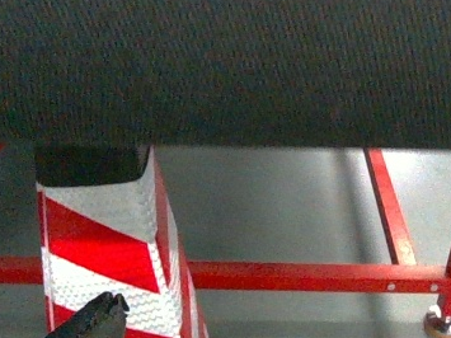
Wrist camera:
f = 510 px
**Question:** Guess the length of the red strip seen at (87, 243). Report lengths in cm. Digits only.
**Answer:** 12.5

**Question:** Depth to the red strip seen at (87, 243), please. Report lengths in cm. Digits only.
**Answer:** 53.4

